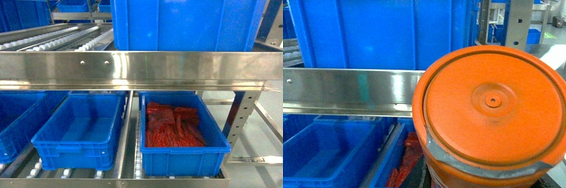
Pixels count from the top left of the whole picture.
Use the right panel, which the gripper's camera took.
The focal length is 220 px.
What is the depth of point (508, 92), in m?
0.064
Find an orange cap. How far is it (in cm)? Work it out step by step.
Position in the image: (495, 130)
Edge pixels: (434, 63), (536, 181)
Span in the image = √((536 - 434)² + (181 - 63)²) = 156 px
Physical span ≈ 4.6 cm
Distance = focal length × physical span / span in the image = 220 × 4.6 / 156 = 6.5 cm
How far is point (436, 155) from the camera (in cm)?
6.0
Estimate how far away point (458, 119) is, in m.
0.062
